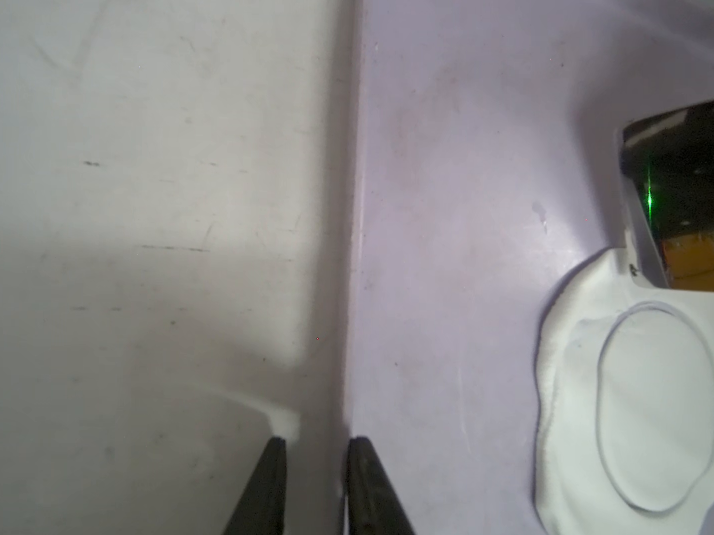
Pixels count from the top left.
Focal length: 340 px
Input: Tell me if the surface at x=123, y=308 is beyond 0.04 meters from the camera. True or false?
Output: True
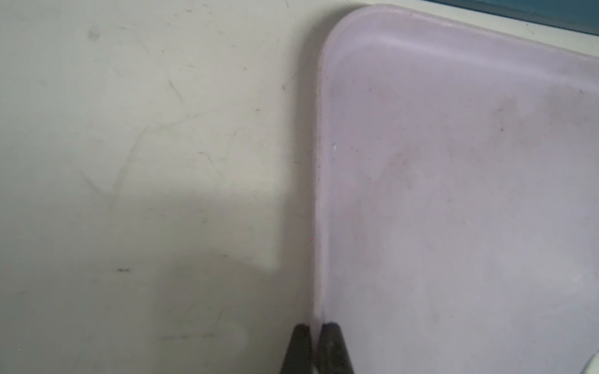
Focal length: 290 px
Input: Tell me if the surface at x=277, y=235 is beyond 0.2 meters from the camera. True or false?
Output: False
